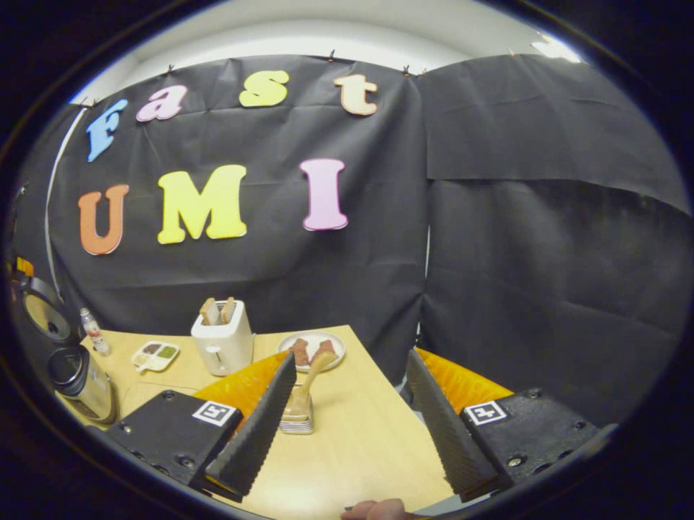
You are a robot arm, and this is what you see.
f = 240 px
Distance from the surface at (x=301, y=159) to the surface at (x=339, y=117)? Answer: ~11.4 inches
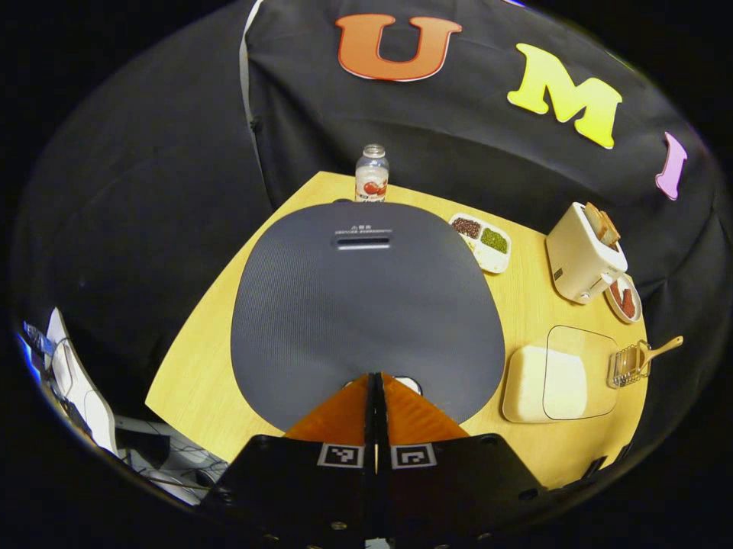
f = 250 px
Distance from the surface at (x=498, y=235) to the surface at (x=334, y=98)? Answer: ~23.4 inches
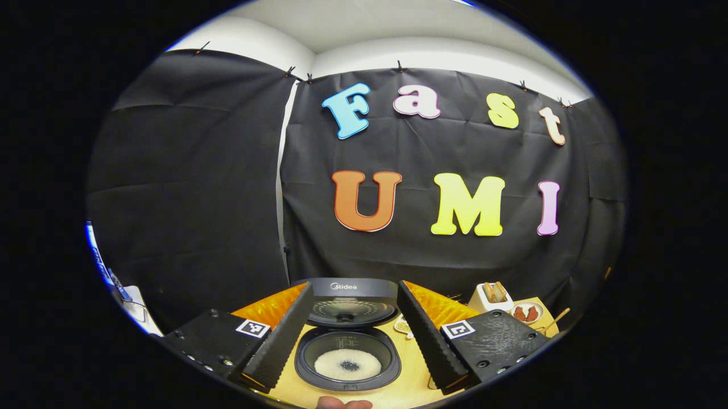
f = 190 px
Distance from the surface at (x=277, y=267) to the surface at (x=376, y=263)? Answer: ~21.5 inches
